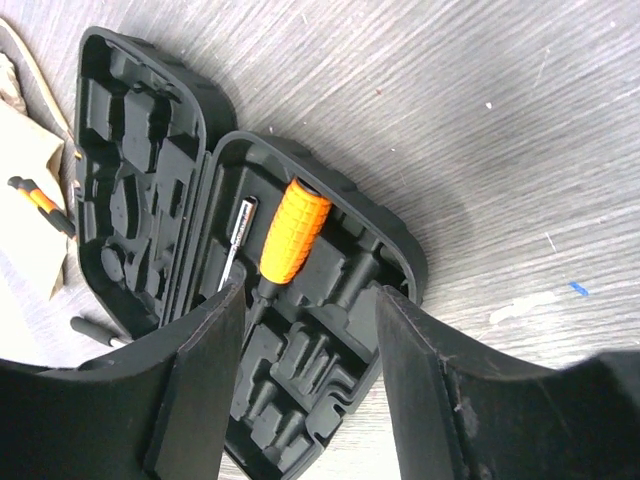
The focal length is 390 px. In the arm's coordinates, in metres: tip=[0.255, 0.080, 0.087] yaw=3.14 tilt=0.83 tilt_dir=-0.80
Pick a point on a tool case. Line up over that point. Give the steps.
Tool case: pixel (167, 169)
Where the gripper would land: (393, 245)
Offset right in the picture ≈ -0.160 m
Offset up in the picture ≈ 0.029 m
Picture right, in the arm's axes = (cos(yaw), sin(yaw)) = (cos(3.14), sin(3.14)) = (-1.000, 0.002)
Picture up, in the arm's axes = (-sin(yaw), cos(yaw)) = (-0.002, -1.000)
Move = offset right × picture right + offset up × picture up = -0.160 × (-1.000, 0.002) + 0.029 × (-0.002, -1.000) = (0.160, -0.029) m
New position = tip + move = (0.255, 0.080) + (0.160, -0.029) = (0.415, 0.051) m
Distance to move = √(0.160² + (-0.029)²) = 0.163 m
Lined up already (within 0.02 m)? 0.163 ≥ 0.02, so no
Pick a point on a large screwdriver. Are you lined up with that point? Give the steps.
Large screwdriver: pixel (303, 209)
Where the gripper would land: (393, 245)
Offset right in the picture ≈ -0.042 m
Offset up in the picture ≈ 0.017 m
Picture right, in the arm's axes = (cos(yaw), sin(yaw)) = (cos(3.14), sin(3.14)) = (-1.000, 0.002)
Picture up, in the arm's axes = (-sin(yaw), cos(yaw)) = (-0.002, -1.000)
Move = offset right × picture right + offset up × picture up = -0.042 × (-1.000, 0.002) + 0.017 × (-0.002, -1.000) = (0.042, -0.017) m
New position = tip + move = (0.255, 0.080) + (0.042, -0.017) = (0.297, 0.063) m
Distance to move = √(0.042² + (-0.017)²) = 0.045 m
Lined up (within 0.02 m)? 0.045 ≥ 0.02, so no
